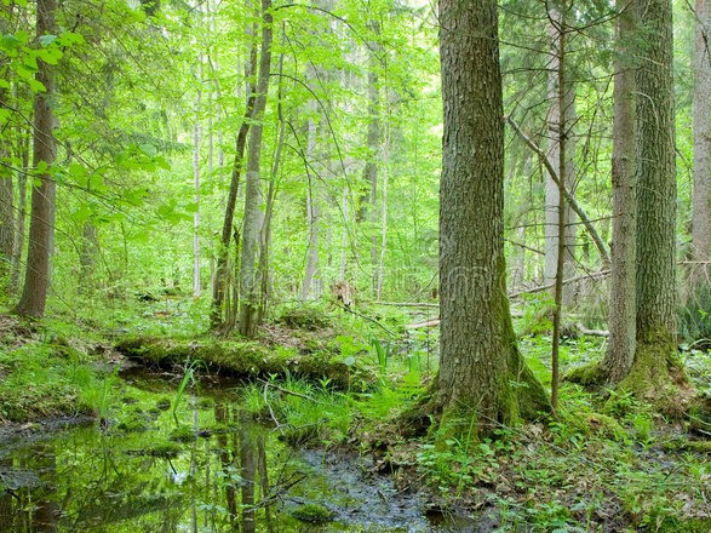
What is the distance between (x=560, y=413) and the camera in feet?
15.2

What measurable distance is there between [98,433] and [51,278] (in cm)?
662

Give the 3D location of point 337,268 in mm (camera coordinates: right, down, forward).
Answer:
(-702, 72, 21879)

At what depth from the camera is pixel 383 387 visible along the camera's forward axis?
5.69 m

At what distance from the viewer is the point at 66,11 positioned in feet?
21.8

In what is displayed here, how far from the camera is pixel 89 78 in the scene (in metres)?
7.83

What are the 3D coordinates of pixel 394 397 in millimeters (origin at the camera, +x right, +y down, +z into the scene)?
(352, 1189, 5080)

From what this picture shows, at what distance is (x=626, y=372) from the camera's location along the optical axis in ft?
19.0

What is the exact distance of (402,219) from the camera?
23677 mm

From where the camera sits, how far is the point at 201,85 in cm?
907

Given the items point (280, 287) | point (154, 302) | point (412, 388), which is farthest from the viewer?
point (154, 302)

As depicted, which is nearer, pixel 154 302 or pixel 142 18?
pixel 142 18

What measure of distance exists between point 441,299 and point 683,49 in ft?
57.0

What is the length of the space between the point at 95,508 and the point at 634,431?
4.28 meters

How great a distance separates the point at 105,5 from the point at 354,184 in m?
5.21

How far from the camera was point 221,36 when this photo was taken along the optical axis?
9451 mm

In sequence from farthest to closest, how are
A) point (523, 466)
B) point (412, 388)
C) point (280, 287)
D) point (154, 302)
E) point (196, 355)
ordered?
1. point (154, 302)
2. point (280, 287)
3. point (196, 355)
4. point (412, 388)
5. point (523, 466)

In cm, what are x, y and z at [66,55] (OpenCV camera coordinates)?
(-352, -257, 686)

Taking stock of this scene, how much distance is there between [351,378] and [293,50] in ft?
15.6

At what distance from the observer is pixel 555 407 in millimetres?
4585

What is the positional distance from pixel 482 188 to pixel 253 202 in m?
5.31

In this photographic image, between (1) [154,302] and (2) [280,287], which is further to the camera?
(1) [154,302]

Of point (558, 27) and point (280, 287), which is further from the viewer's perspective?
point (280, 287)
